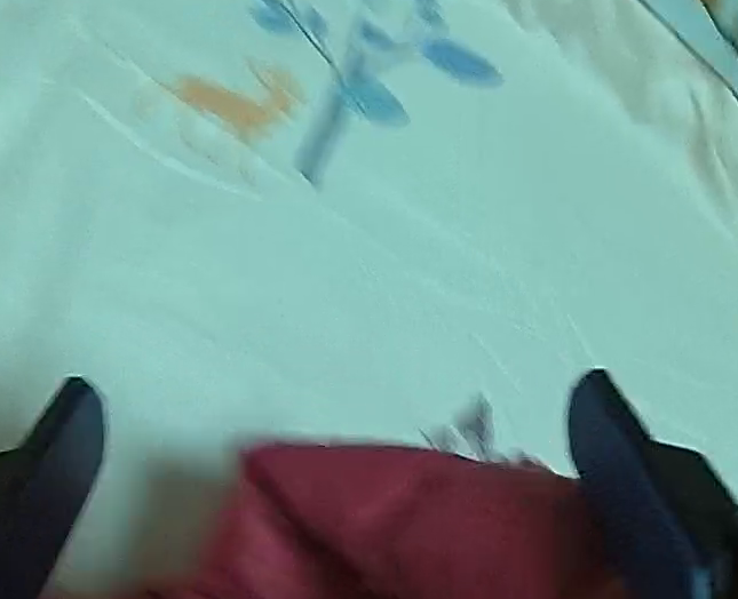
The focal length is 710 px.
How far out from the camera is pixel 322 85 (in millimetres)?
332

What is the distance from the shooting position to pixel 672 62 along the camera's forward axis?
49.3 centimetres

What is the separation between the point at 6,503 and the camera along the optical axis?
0.078 metres

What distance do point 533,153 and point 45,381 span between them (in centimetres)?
31.5

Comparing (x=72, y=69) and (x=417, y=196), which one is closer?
(x=72, y=69)

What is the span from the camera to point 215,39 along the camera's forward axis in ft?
0.998

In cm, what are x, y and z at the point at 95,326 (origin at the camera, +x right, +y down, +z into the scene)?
(-8.8, 1.0, 21.7)

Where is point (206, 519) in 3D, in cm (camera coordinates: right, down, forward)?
(-5.1, 7.1, 21.3)

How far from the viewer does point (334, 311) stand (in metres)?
0.279

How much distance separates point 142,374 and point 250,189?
9.5cm

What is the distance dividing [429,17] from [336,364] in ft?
0.847

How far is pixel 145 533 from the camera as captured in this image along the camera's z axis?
0.651 ft

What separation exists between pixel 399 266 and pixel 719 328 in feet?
0.913

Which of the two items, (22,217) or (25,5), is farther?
(25,5)

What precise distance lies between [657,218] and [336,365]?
12.08 inches

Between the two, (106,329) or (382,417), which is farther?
(382,417)

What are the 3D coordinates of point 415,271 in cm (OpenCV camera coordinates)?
(2.1, -1.2, 31.4)

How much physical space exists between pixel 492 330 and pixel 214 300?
138 mm

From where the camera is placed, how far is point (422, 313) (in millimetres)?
305

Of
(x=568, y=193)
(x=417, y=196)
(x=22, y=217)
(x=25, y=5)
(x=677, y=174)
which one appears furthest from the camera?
(x=677, y=174)

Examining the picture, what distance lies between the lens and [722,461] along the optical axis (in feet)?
1.286

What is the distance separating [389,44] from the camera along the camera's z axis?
38.0cm

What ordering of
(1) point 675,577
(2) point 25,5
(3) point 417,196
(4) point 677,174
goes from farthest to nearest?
(4) point 677,174 > (3) point 417,196 > (2) point 25,5 > (1) point 675,577
